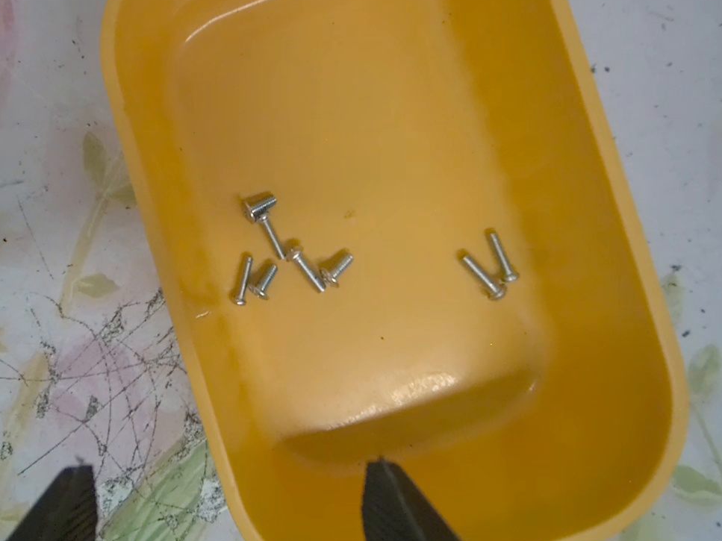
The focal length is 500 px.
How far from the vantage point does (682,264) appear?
280 mm

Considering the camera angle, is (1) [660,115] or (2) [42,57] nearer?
(2) [42,57]

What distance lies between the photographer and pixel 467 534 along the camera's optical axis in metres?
0.213

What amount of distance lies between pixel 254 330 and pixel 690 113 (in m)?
0.224

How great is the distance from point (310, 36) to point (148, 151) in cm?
10.1

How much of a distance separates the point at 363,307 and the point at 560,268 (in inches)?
3.26

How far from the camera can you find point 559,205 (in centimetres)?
22.9

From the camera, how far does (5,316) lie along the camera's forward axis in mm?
218

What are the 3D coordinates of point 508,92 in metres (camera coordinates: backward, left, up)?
(-0.231, -0.059, 0.072)

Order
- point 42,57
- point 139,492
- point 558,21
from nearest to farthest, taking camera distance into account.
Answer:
point 558,21 → point 42,57 → point 139,492

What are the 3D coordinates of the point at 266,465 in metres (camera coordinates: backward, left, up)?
(-0.230, 0.044, -0.080)

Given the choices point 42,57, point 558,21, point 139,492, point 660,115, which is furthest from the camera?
point 660,115

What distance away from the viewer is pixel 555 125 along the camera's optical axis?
0.697ft

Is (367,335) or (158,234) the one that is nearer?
(158,234)

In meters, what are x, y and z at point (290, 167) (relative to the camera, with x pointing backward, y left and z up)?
(-0.236, 0.035, 0.046)

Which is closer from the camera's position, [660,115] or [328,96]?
[328,96]

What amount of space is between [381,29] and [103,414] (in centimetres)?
22.1

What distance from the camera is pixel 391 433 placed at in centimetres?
25.6

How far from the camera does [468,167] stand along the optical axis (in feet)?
0.830

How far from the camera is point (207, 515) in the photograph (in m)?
0.246

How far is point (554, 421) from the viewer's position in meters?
0.252

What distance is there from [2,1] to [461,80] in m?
0.227

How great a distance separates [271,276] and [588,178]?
13.0 cm
